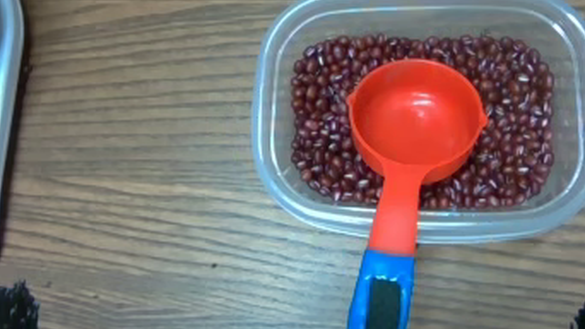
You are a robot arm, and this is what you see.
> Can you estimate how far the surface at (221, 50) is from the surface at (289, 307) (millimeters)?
165 mm
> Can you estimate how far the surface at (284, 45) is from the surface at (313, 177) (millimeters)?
72 mm
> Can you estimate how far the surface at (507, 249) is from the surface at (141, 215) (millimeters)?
218 mm
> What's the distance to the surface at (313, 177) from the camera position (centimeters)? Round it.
30 cm
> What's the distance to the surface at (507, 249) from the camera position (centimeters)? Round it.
31 cm
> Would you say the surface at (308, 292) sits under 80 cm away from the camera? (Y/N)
Y
